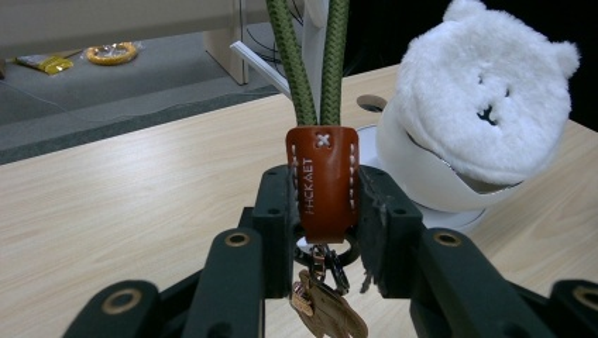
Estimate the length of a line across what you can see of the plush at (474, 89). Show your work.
True size ≈ 14.1 cm
Opposite edges: (403, 56), (562, 130)
Size in the image = √((562 − 403)² + (130 − 56)²) = 175 px
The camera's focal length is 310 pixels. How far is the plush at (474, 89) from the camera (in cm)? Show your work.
Distance = focal length × true size ÷ size in the image = 310 × 14.1 ÷ 175 = 25.0 cm
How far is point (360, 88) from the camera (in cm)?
49.1
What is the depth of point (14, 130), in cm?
130.3
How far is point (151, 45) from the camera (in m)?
2.015
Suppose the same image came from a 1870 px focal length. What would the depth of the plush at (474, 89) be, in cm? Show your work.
Distance = focal length × true size ÷ size in the image = 1870 × 14.1 ÷ 175 = 150.7 cm
